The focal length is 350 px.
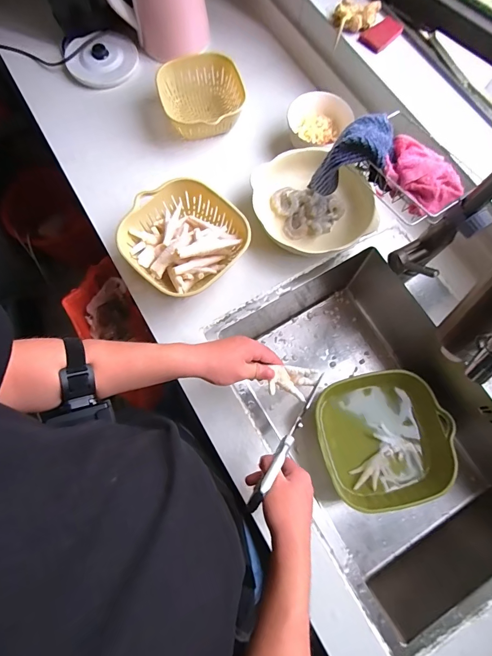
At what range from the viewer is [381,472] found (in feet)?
2.301

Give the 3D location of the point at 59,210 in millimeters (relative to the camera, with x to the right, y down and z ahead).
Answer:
(-644, -404, 1204)

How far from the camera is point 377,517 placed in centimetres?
72.1

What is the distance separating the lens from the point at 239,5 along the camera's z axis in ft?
2.550

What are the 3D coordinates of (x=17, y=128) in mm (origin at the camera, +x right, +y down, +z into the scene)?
(-692, -606, 1058)

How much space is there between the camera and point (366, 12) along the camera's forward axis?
681 mm

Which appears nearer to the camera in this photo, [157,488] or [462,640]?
[157,488]

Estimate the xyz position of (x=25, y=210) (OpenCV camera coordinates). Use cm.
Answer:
(-74.7, -39.7, 118.3)

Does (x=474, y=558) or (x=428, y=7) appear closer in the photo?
(x=474, y=558)

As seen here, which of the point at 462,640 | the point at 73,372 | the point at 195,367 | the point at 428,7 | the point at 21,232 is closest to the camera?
the point at 73,372

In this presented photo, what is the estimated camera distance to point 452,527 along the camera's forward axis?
0.677m

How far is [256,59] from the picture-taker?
79.8cm

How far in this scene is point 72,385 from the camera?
40.6 cm

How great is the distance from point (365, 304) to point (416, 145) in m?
0.405

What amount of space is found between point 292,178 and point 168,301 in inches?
13.43

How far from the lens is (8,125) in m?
1.044

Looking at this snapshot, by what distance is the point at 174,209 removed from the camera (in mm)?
646

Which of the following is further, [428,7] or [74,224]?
[74,224]

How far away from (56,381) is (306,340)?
1.818 ft

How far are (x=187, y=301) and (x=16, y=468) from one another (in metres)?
0.455

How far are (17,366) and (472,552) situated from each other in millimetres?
745

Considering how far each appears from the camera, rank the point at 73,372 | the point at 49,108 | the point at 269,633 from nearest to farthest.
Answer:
the point at 269,633 < the point at 73,372 < the point at 49,108

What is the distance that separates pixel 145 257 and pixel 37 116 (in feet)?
1.484
